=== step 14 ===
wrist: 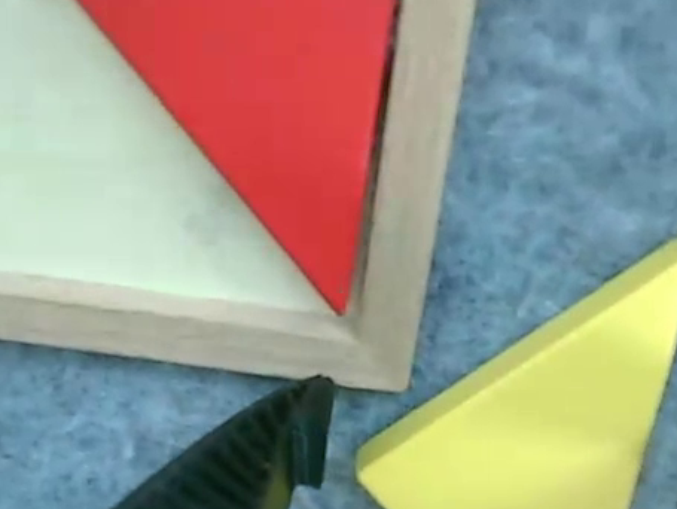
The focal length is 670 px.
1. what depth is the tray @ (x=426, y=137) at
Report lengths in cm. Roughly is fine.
10 centimeters
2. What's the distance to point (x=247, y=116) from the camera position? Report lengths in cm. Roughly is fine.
10 centimeters
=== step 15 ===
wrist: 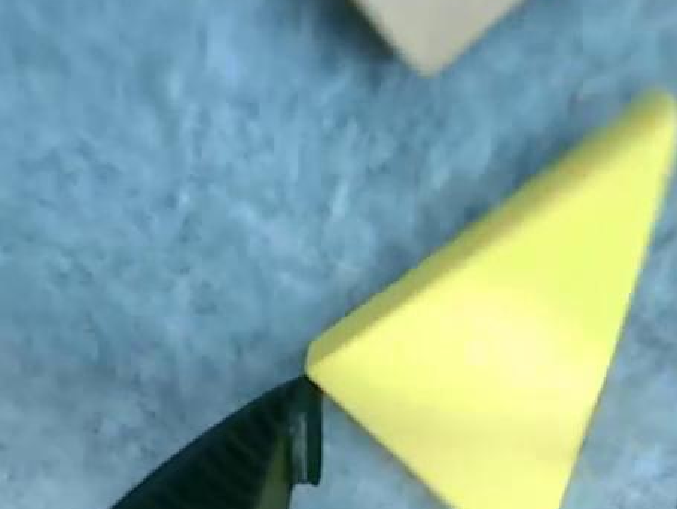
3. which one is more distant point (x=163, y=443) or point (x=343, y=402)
Point (x=163, y=443)
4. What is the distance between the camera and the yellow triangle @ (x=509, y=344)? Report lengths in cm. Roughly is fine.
10 centimeters
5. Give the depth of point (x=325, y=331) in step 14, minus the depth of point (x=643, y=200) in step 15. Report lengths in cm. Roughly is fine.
2 centimeters
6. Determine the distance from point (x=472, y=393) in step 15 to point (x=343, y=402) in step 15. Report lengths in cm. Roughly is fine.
2 centimeters
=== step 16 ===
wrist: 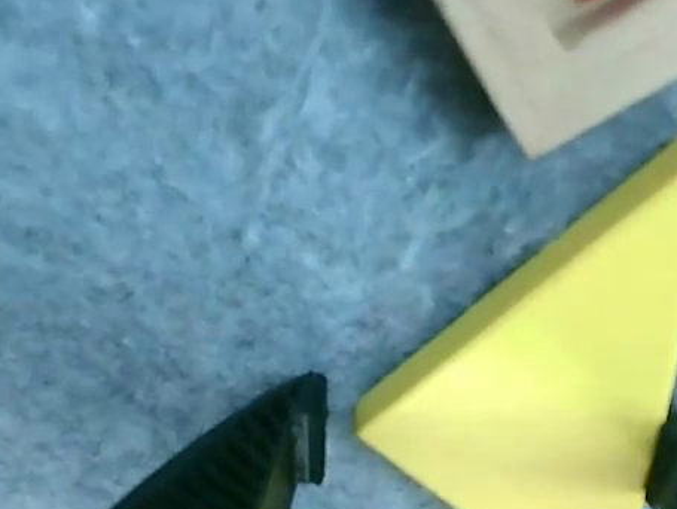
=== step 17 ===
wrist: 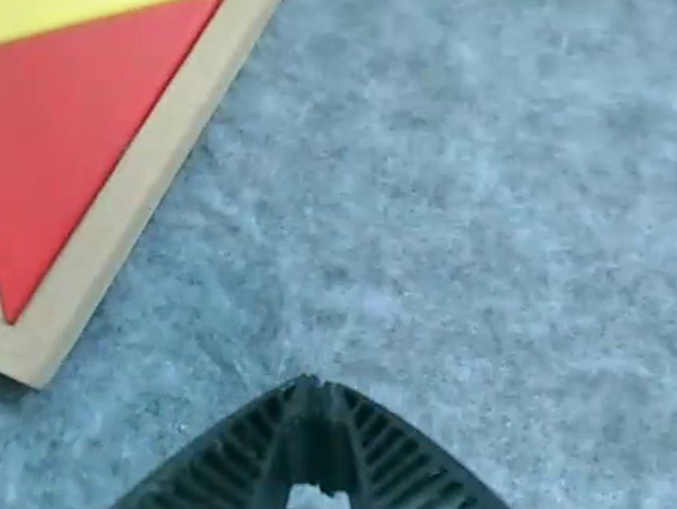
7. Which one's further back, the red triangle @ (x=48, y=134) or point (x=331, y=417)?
The red triangle @ (x=48, y=134)
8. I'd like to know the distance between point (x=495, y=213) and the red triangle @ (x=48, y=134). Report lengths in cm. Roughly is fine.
11 centimeters
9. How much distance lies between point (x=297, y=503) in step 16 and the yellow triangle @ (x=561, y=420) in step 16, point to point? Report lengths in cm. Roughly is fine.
5 centimeters
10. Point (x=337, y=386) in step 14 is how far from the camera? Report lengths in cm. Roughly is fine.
12 centimeters
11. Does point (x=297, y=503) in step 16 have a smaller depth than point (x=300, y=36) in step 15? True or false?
False
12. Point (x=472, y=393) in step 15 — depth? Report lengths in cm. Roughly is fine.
10 centimeters
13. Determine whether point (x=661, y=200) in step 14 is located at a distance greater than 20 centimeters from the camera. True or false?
False
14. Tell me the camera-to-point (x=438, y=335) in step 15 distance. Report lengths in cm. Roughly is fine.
10 centimeters
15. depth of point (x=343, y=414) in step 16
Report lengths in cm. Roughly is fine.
12 centimeters
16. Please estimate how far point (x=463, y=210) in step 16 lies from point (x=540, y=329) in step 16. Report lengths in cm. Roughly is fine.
2 centimeters
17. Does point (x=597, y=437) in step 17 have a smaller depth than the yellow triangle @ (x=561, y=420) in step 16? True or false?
False
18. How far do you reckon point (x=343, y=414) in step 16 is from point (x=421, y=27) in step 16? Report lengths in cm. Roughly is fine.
7 centimeters
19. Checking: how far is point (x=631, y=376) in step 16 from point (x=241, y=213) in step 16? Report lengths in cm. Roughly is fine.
6 centimeters
